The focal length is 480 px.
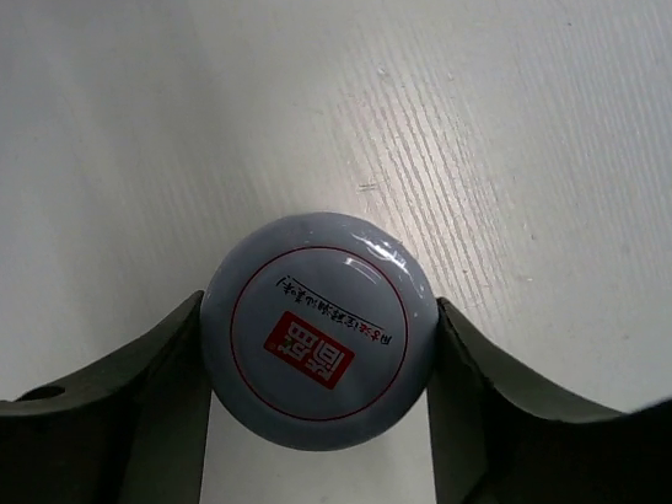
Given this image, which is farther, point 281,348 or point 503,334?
point 503,334

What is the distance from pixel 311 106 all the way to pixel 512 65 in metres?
0.09

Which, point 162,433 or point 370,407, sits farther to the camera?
point 370,407

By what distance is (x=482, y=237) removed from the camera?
0.21 m

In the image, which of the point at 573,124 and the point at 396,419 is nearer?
the point at 396,419

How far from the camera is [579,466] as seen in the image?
49mm

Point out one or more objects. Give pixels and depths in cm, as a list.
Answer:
- small brown jar [318, 346]: 11.3 cm

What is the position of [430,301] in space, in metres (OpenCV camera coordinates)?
(0.023, 0.012, 0.117)

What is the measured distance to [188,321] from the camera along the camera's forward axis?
4.61 inches

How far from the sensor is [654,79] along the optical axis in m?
0.21

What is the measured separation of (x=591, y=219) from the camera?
8.32 inches

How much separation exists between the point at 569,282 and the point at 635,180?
0.178 feet

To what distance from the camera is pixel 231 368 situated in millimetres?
114

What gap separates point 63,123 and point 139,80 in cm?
3.7

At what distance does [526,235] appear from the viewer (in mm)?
211

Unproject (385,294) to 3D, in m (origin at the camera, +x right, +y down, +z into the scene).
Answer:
(0.012, 0.010, 0.112)

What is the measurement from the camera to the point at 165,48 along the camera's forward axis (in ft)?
0.66

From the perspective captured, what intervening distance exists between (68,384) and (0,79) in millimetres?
180
